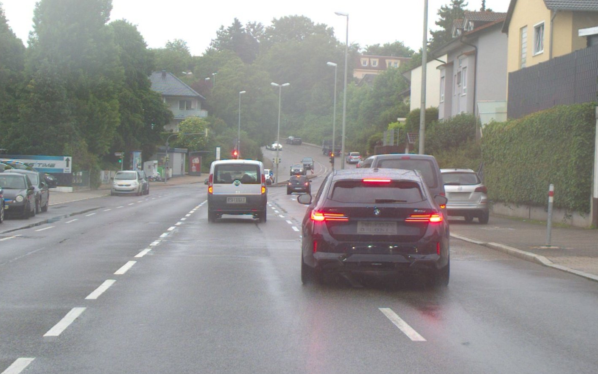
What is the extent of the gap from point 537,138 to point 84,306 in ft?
93.9

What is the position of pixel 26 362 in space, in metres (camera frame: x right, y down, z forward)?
(-2.14, 1.37, 11.36)

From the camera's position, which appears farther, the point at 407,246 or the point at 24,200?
the point at 24,200

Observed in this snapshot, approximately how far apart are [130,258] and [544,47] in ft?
156

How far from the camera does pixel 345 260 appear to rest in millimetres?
17616

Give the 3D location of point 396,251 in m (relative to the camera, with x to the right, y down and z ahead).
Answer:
(1.17, 0.76, 17.51)

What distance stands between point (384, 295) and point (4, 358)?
23.3ft

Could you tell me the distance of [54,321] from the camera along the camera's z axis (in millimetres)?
14254

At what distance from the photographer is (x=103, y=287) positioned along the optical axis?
60.9ft

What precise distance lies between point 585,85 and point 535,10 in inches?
1288

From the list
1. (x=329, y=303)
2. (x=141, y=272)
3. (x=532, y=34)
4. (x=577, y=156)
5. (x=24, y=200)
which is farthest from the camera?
(x=532, y=34)

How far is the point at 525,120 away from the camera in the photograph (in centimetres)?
4648

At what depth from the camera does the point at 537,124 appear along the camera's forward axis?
42.8 metres

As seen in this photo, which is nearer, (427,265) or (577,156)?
(427,265)

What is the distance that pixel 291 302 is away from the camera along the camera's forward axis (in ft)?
57.9

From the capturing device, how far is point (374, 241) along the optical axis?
17.6 meters

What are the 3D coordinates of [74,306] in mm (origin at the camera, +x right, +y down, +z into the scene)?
(-2434, 1289, 15718)

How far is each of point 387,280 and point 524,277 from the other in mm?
4498

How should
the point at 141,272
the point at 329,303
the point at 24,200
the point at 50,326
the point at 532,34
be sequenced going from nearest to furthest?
the point at 50,326 < the point at 329,303 < the point at 141,272 < the point at 24,200 < the point at 532,34

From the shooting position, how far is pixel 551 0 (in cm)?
6734

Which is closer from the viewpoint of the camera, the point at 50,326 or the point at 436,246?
the point at 50,326

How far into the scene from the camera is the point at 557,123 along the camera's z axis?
130ft

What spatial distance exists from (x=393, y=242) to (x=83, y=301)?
383 centimetres
